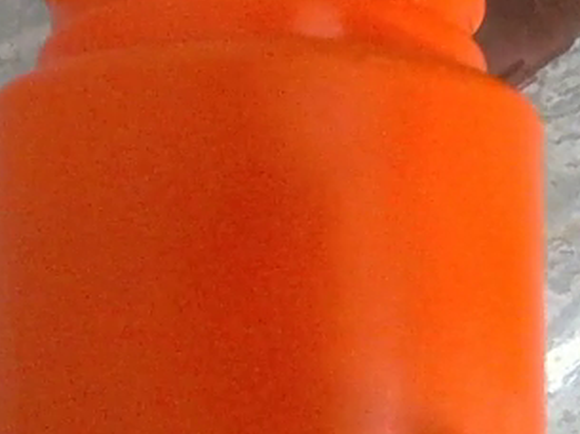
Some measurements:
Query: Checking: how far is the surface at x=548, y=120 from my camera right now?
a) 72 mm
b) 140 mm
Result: b
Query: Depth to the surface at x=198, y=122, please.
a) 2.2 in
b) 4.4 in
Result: a
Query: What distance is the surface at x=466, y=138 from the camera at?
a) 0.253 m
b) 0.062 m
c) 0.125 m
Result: b
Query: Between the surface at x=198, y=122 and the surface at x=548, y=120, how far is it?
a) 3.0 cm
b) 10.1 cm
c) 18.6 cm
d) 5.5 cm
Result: b
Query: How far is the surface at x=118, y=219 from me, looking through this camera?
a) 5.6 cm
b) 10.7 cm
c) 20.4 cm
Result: a
